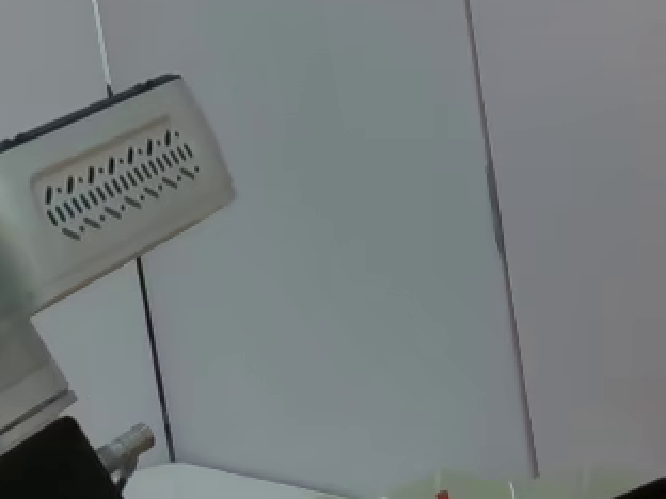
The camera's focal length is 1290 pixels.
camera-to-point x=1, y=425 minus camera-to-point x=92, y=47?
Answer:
-0.622 m.
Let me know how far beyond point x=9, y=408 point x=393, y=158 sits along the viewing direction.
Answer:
0.383 m.
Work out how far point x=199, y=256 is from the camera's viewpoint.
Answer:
0.964 m.
